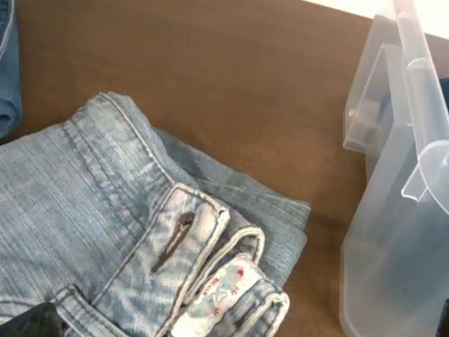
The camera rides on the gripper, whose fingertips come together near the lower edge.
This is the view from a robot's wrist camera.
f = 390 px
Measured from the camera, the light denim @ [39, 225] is 19.0 cm away.
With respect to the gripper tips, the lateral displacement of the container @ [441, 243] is 7.3 cm right.
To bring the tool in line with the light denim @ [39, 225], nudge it left.
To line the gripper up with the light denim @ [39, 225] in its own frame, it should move 10.5 cm left and 2.9 cm down.
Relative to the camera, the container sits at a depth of 14.8 cm.
